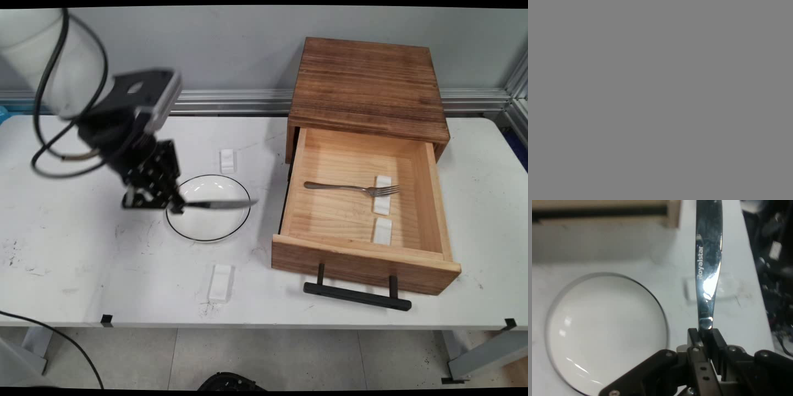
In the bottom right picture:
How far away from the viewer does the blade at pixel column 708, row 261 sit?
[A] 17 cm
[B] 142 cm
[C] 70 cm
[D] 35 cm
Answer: A
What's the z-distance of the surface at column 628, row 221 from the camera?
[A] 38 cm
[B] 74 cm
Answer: A
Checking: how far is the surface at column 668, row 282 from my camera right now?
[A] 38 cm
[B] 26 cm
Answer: A
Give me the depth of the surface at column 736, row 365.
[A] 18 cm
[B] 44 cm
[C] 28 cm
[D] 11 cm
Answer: D
